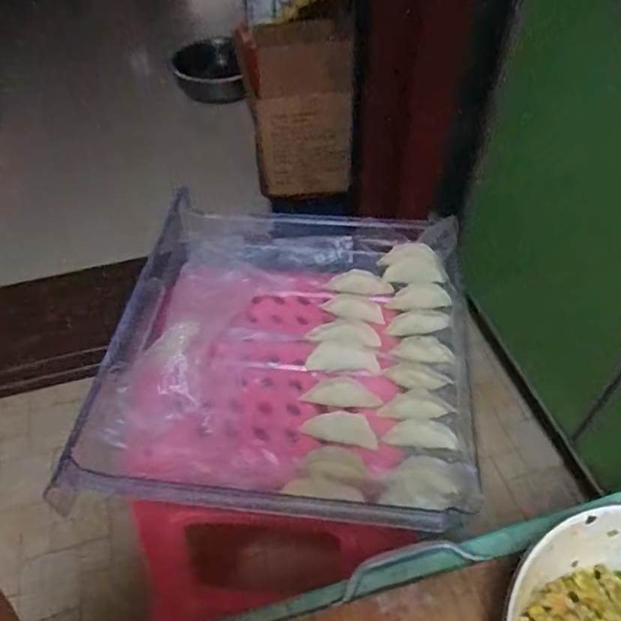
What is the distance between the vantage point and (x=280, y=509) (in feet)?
1.510

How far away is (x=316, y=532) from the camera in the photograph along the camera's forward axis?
2.998 feet

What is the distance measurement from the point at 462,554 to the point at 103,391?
1.160ft

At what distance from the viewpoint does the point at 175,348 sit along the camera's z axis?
1.864ft

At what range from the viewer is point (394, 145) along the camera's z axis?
1.081 m

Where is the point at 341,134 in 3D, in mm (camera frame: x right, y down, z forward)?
(70, -394, 1205)

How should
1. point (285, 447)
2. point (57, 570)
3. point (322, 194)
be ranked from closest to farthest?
point (285, 447)
point (57, 570)
point (322, 194)

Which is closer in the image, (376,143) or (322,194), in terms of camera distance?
(376,143)

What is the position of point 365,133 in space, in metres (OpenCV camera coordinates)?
(0.109, -0.350, 1.061)

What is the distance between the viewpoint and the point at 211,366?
0.602 meters

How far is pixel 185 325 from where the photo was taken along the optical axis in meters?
0.576

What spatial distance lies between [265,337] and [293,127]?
68.5 cm

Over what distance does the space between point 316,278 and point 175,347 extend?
21.0 cm

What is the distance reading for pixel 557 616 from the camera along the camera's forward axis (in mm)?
350

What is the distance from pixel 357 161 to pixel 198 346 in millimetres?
763

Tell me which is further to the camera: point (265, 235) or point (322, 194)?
point (322, 194)

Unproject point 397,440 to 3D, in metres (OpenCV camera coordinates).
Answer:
(0.085, 0.127, 0.532)

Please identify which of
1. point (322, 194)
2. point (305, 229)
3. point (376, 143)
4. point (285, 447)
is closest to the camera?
point (285, 447)

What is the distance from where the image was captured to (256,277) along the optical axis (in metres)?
0.665

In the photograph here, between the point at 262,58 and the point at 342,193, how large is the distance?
45.0cm

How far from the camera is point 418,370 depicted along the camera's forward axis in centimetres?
56.9

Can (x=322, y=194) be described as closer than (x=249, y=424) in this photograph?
No

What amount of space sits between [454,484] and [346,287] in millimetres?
271
